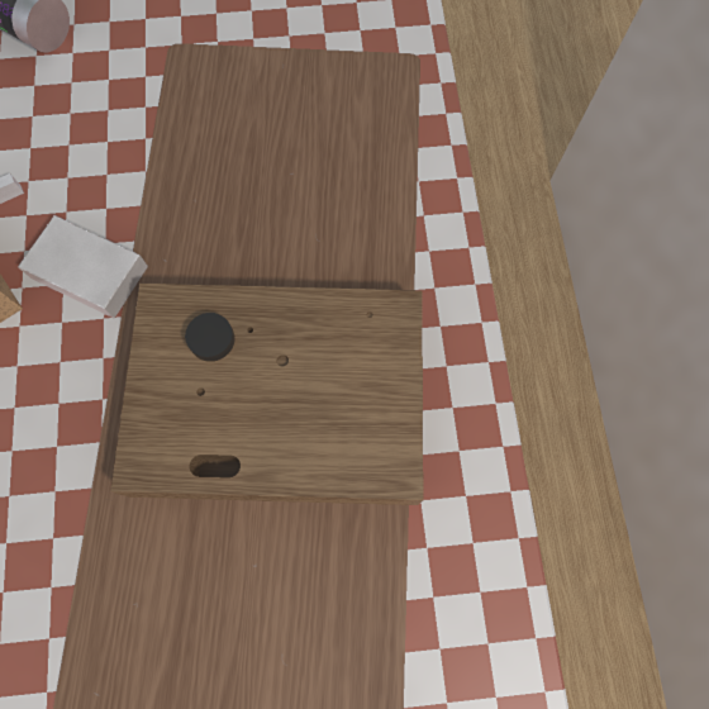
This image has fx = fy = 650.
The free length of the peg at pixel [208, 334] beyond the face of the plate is 0.010m.
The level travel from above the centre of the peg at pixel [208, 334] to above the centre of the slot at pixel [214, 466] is 0.084m.
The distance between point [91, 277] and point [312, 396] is 0.184m.
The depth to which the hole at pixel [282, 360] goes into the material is 0.004m.
